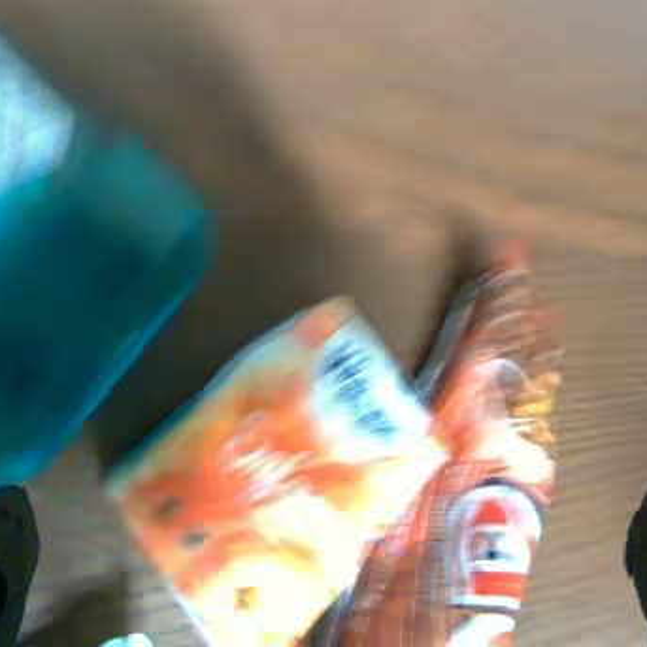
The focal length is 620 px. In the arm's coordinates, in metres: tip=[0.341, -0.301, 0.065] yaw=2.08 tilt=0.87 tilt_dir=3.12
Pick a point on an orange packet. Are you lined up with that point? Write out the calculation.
Orange packet: pixel (289, 466)
Where the gripper would land if lowered straight down: (225, 510)
Offset right in the picture ≈ 0.013 m
Offset up in the picture ≈ 0.009 m
Picture right, in the arm's axes = (cos(yaw), sin(yaw)) = (cos(2.08), sin(2.08)) = (-0.487, 0.873)
Picture up, in the arm's axes = (-sin(yaw), cos(yaw)) = (-0.873, -0.487)
Move = offset right × picture right + offset up × picture up = 0.013 × (-0.487, 0.873) + 0.009 × (-0.873, -0.487) = (-0.014, 0.007) m
Goal = tip + move = (0.341, -0.301) + (-0.014, 0.007) = (0.327, -0.294) m
Distance to move = √((-0.014)² + 0.007²) = 0.016 m
Lined up (within 0.02 m)? 0.016 < 0.02, so yes
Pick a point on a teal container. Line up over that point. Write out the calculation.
Teal container: pixel (6, 327)
Where the gripper would land if lowered straight down: (225, 510)
Offset right in the picture ≈ -0.046 m
Offset up in the picture ≈ 0.033 m
Picture right, in the arm's axes = (cos(yaw), sin(yaw)) = (cos(2.08), sin(2.08)) = (-0.487, 0.873)
Picture up, in the arm's axes = (-sin(yaw), cos(yaw)) = (-0.873, -0.487)
Move = offset right × picture right + offset up × picture up = -0.046 × (-0.487, 0.873) + 0.033 × (-0.873, -0.487) = (-0.006, -0.056) m
Goal = tip + move = (0.341, -0.301) + (-0.006, -0.056) = (0.335, -0.357) m
Distance to move = √((-0.006)² + (-0.056)²) = 0.056 m
Lined up before moving (within 0.02 m)? 0.056 ≥ 0.02, so no
